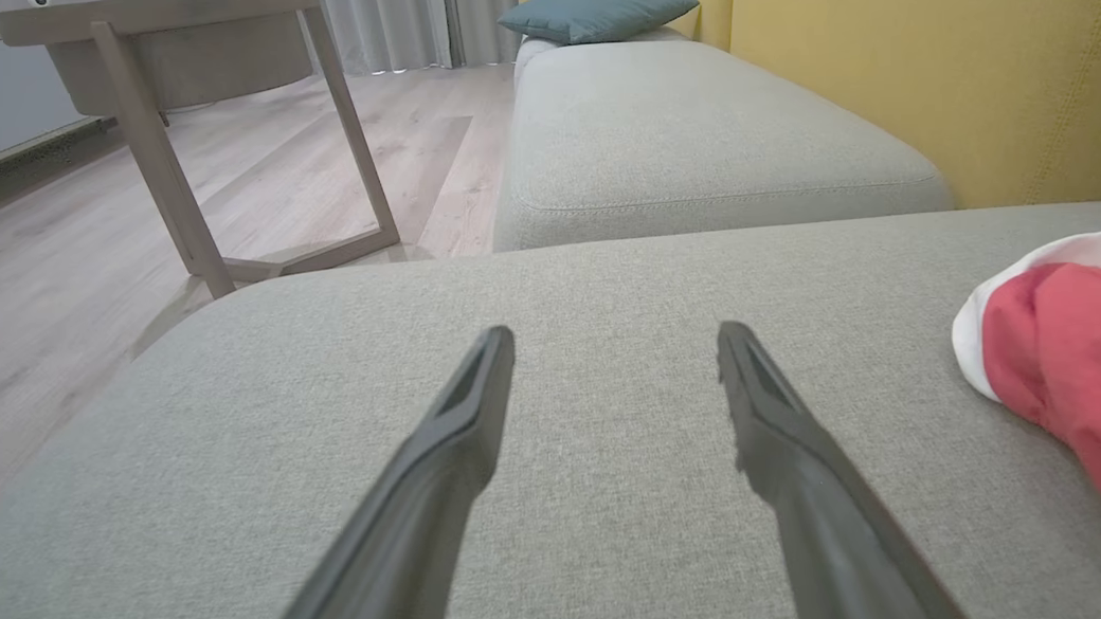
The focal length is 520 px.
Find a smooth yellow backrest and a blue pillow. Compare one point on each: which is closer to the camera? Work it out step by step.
Smooth yellow backrest: at (1048, 28), depth ≈ 52.6 cm
Blue pillow: at (600, 12), depth ≈ 152.6 cm
Comparison: 52.6 < 152.6
Closer to the camera: smooth yellow backrest
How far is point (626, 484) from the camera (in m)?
0.216
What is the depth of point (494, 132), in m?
2.055
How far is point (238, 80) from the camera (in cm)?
78.9
